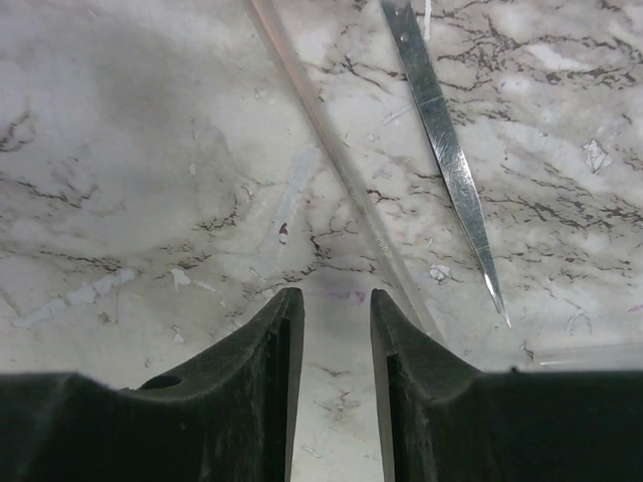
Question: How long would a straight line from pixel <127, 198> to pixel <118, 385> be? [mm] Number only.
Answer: 85

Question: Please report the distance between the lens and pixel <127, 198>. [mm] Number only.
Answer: 166

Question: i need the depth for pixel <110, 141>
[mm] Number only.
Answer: 159

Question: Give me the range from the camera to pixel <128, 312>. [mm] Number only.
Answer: 182

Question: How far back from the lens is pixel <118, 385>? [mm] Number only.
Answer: 194

